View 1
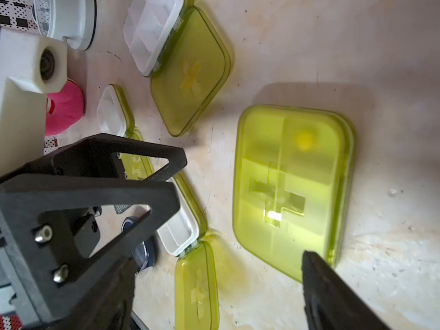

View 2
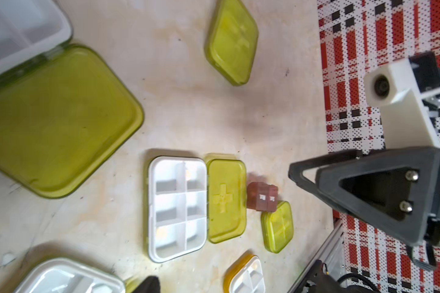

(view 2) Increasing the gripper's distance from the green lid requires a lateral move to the right.
